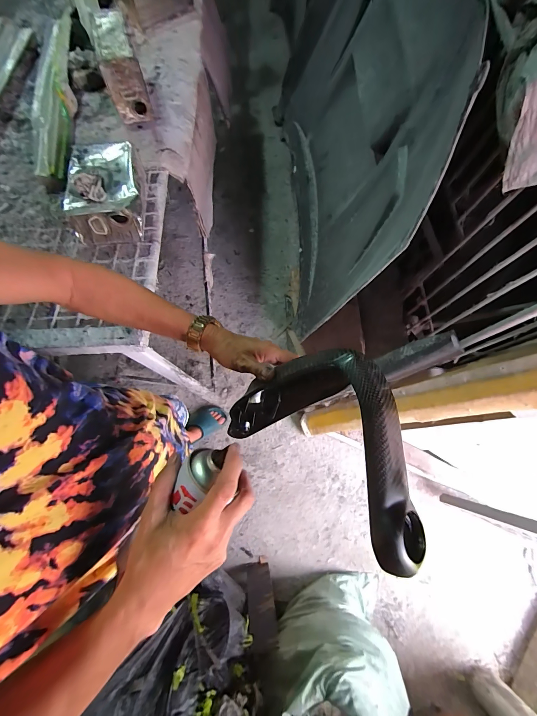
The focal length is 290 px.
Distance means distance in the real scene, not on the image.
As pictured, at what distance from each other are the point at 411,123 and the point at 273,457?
1399 mm

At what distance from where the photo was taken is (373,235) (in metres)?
1.020

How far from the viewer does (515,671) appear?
1.131 metres

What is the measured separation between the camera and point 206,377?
4.954 feet

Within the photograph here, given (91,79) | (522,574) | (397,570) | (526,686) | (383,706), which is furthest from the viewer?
(522,574)

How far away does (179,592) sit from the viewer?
261 millimetres

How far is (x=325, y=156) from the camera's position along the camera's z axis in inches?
64.78

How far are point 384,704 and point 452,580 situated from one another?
2.212 ft

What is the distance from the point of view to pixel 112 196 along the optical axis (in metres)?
0.712

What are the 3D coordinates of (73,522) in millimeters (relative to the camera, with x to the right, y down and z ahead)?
(-192, 162, 284)

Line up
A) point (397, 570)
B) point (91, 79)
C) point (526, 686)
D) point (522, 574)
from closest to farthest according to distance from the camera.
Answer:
point (397, 570) → point (91, 79) → point (526, 686) → point (522, 574)

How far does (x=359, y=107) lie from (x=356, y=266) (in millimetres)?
839

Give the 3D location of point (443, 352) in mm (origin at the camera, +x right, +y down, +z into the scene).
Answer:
(505, -17, 830)

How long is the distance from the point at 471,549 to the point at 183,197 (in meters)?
2.443

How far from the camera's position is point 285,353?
1.228 feet

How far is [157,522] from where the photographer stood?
264mm

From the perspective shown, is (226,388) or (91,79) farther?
(226,388)

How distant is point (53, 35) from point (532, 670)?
9.709 ft

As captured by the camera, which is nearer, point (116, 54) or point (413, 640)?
point (116, 54)

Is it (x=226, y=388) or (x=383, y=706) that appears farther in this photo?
(x=226, y=388)

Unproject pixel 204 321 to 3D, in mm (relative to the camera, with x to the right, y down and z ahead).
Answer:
(-90, -51, 404)

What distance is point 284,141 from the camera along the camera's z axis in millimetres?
2003

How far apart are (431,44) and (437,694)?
2323mm
